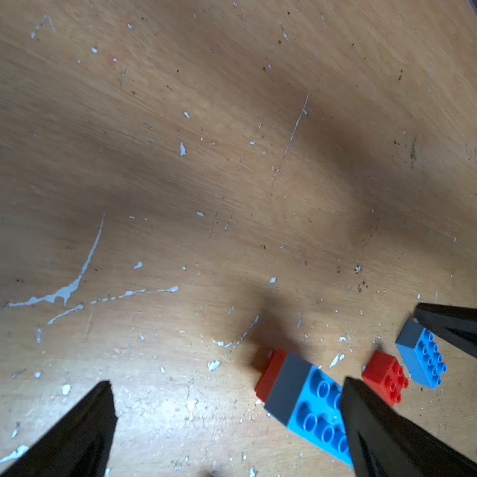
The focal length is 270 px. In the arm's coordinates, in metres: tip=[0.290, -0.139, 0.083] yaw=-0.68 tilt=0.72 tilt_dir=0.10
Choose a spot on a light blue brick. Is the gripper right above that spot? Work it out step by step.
Light blue brick: pixel (312, 396)
Spot straight below the gripper: (155, 332)
Gap right in the picture: about 0.078 m
Gap up in the picture: about -0.035 m
Picture right, in the arm's axes = (cos(yaw), sin(yaw)) = (cos(-0.68), sin(-0.68)) = (0.778, -0.629)
Picture up, in the arm's axes = (-sin(yaw), cos(yaw)) = (0.629, 0.778)
Move = gap right * picture right + gap up * picture up = 0.078 * (0.778, -0.629) + (-0.035) * (0.629, 0.778) = (0.039, -0.076) m
Goal = tip + move = (0.290, -0.139) + (0.039, -0.076) = (0.329, -0.215) m
Length of the move = sqrt(0.039^2 + (-0.076)^2) = 0.085 m
Lined up (within 0.02 m)? 0.085 >= 0.02, so no
